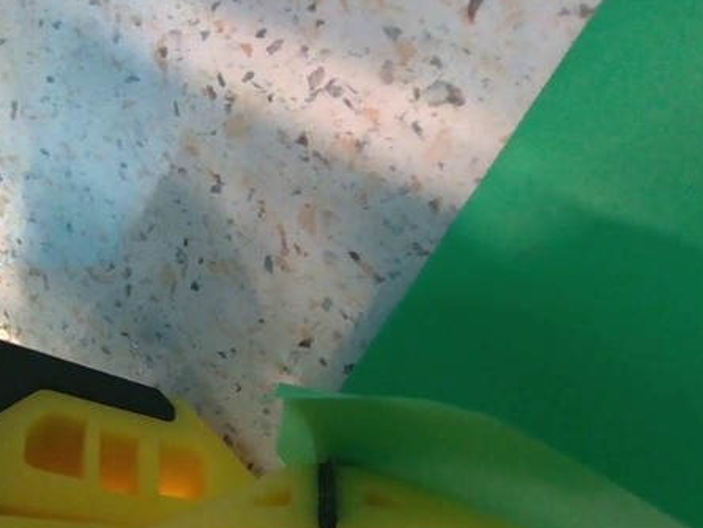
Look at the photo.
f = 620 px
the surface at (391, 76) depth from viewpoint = 9.0 centimetres
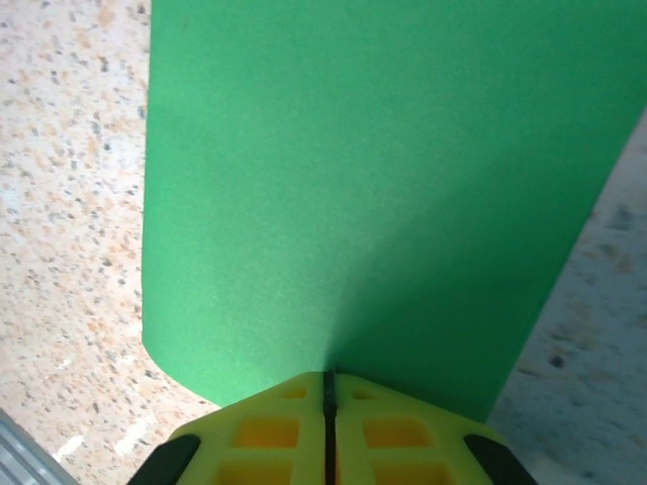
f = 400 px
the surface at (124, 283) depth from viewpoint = 12.4 centimetres
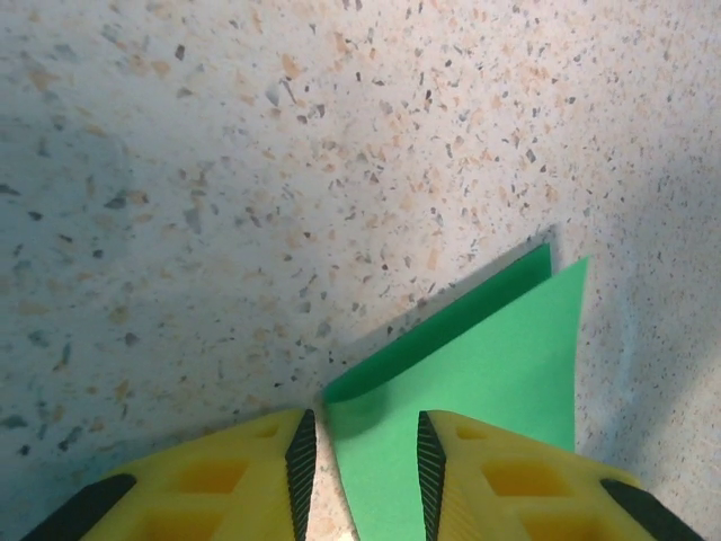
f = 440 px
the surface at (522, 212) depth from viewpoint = 13.2 centimetres
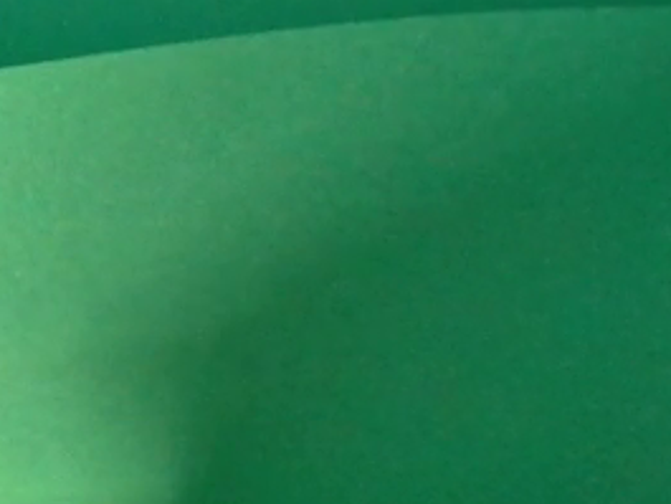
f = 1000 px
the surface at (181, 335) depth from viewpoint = 7.9 centimetres
